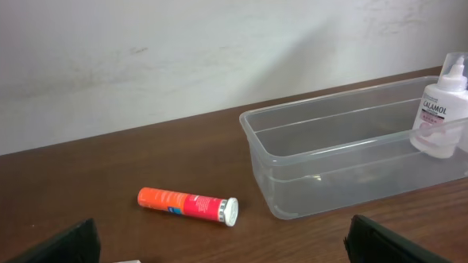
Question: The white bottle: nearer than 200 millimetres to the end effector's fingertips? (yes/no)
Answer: no

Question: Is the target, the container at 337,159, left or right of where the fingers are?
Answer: right

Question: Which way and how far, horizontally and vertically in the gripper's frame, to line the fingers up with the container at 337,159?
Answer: right: 117 millimetres, then down: 64 millimetres

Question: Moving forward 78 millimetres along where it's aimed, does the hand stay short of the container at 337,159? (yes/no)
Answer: yes

